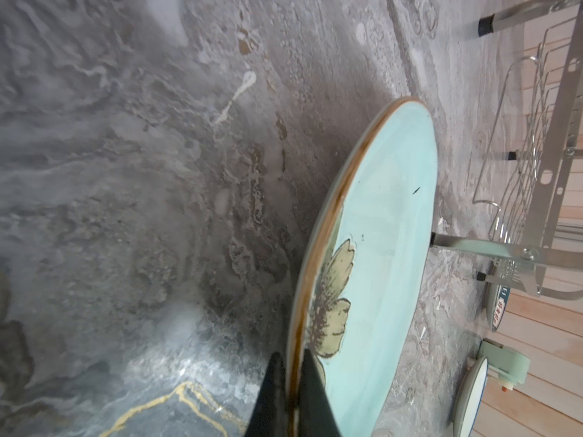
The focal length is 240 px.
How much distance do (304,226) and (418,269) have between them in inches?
5.65

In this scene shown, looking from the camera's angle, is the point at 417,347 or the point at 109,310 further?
the point at 417,347

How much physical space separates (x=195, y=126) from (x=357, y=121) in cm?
10.4

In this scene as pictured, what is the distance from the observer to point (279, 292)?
0.435 feet

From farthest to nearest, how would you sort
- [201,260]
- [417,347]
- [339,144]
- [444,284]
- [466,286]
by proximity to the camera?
[466,286] > [444,284] > [417,347] > [339,144] > [201,260]

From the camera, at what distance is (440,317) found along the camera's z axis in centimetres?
34.0

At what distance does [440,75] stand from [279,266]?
0.225 meters

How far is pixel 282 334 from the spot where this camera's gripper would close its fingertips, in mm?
48

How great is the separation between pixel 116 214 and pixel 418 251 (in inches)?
8.58

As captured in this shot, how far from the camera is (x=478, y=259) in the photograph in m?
0.442

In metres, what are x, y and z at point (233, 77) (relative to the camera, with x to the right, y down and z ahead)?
(-0.023, -0.053, 0.100)

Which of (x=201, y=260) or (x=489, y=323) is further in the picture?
(x=489, y=323)

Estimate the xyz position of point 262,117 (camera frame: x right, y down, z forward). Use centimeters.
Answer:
(-1.3, -4.2, 11.1)

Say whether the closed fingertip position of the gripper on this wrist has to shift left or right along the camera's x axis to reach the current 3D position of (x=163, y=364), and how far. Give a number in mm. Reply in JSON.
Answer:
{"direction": "left", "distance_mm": 52}

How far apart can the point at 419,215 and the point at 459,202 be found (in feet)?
0.538

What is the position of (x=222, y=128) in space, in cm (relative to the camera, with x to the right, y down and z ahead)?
(-2.8, -3.4, 10.0)

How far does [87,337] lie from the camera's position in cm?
8.1

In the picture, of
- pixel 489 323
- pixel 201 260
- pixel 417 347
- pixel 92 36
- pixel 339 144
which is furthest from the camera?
pixel 489 323

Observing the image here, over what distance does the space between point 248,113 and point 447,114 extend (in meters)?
0.237

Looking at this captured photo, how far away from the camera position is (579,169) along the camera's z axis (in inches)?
22.57

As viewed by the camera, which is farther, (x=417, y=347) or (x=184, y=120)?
(x=417, y=347)

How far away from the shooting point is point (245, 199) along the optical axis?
0.111 m

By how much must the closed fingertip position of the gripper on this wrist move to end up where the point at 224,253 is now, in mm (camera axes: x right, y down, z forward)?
(-30, -39, 15)

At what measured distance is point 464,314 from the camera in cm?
43.5

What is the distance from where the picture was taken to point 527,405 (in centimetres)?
61.1

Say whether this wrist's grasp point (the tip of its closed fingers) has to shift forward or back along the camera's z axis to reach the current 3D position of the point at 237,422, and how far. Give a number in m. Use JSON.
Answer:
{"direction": "forward", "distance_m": 0.035}

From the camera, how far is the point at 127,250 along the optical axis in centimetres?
8.5
